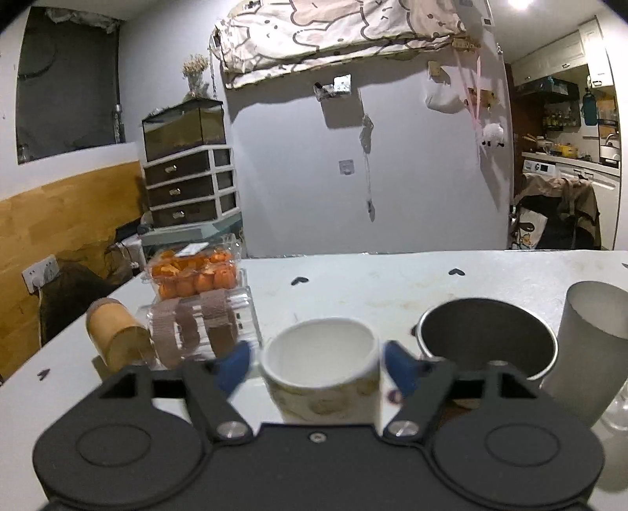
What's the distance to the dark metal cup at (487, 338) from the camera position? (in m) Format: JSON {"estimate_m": 0.161}
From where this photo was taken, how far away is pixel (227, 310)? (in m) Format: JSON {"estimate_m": 0.275}
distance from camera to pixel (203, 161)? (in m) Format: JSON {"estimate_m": 0.933}
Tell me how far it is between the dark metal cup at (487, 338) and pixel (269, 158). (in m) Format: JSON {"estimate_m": 1.102}
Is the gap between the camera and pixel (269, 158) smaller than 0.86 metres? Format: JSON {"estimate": false}
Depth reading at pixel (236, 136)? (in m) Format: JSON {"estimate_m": 1.076}
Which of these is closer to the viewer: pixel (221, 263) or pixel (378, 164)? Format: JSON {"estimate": "pixel (221, 263)"}
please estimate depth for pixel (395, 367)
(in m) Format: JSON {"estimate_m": 0.107}
